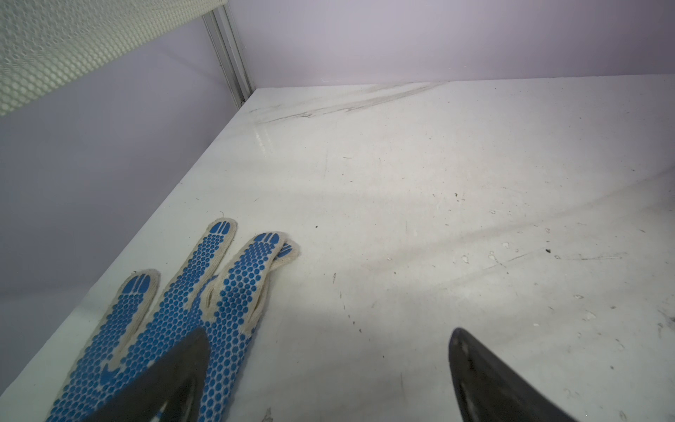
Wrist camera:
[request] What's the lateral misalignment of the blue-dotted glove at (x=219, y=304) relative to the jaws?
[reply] left: 7.2 centimeters
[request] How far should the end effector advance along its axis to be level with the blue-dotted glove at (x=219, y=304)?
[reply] approx. 5.2 centimeters
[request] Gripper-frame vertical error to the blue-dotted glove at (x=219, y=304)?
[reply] down: 3.5 centimeters
